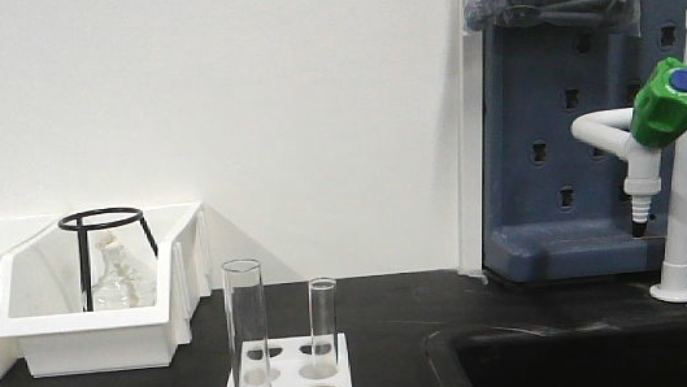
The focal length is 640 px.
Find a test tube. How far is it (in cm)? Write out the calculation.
Location: (321, 287)
Opposite edges: (322, 278), (322, 377)
Apparent span = 377 - 278 = 99 px
Real span ~ 5.5 cm
Distance = focal length * real span / apparent span = 640 * 5.5 / 99 = 35.6 cm
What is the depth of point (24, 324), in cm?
56.9
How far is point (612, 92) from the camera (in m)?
0.722
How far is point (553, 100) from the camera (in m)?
0.720
